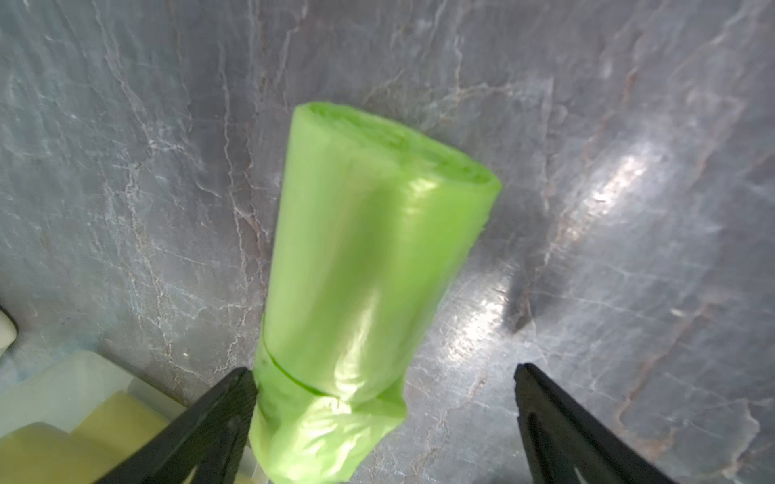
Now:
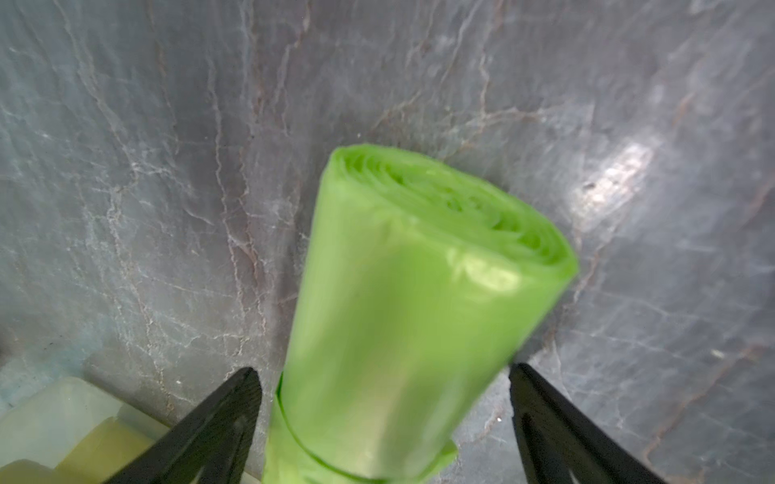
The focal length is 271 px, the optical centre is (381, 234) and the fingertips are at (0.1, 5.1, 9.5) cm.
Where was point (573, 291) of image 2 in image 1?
[543, 254]
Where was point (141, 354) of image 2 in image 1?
[151, 327]
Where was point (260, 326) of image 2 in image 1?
[262, 295]
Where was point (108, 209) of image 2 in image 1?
[127, 184]
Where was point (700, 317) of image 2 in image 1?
[658, 276]
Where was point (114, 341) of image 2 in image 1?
[127, 315]
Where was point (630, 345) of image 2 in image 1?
[597, 306]
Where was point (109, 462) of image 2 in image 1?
[121, 432]
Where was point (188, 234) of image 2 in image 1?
[198, 207]
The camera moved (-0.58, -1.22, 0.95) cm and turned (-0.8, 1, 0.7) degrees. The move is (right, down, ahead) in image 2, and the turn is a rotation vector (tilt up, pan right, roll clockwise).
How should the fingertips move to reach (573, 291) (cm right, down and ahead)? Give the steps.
Same point in image 1: (543, 254)
Lens distortion: small
Corrected for the turn = (543, 254) rotated by (0.8, -1, -0.7) degrees = (537, 248)
Disparity in y = 248 - 291 = -43 px
Pixels from centre = 248 - 234 = 14 px
Depth = (focal length × move down - pixels from centre × move ahead) / disparity = (271 × (-1.22) - 14 × 0.95) / (-43) = (-330.62 - 13.3) / (-43) = -343.92 / (-43) = 8.0 cm
Right of the camera = (x - centre x) × depth / focal length = (573 - 381) × 8.0 / 271 = 5.7 cm
Down from the camera = (y - centre y) × depth / focal length = (291 - 234) × 8.0 / 271 = 1.7 cm
From the fingertips = (right, down, depth) - fingertips = (5.7, 1.7, 8.0) - (0.1, 5.1, 9.5) = (5.6, -3.4, -1.5) cm
Between the fingers? no
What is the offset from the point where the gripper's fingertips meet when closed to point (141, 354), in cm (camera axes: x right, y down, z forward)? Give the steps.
Same point in image 1: (151, 327)
Lens distortion: small
Corrected for the turn = (151, 327) rotated by (0.8, -1, -0.7) degrees = (145, 327)
Disparity in y = 327 - 354 = -27 px
Pixels from centre = 327 - 234 = 93 px
Depth = (focal length × move down - pixels from centre × move ahead) / disparity = (271 × (-1.22) - 93 × 0.95) / (-27) = (-330.62 - 88.35) / (-27) = -418.97 / (-27) = 15.5 cm
Right of the camera ≈ -13.7 cm
Down from the camera ≈ 6.5 cm
From the fingertips = (right, down, depth) - fingertips = (-13.7, 6.5, 15.5) - (0.1, 5.1, 9.5) = (-13.8, 1.4, 6.0) cm
Between the fingers? no
